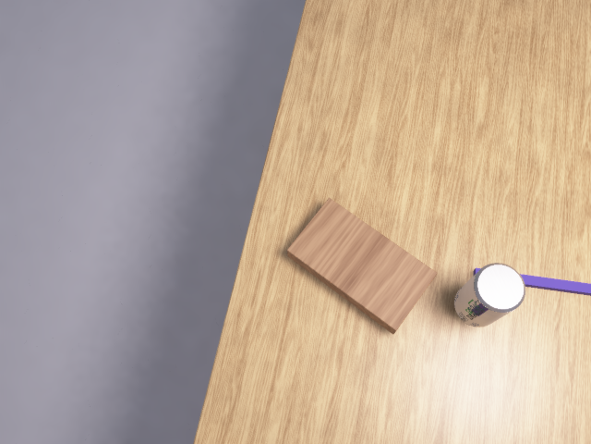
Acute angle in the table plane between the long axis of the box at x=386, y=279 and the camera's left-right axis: 38 degrees
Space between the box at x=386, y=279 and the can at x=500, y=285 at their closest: 4.0 cm
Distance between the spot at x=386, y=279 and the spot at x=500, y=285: 16.3 cm
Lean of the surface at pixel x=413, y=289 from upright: 90 degrees
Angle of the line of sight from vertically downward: 20 degrees
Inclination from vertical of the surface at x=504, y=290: 90 degrees
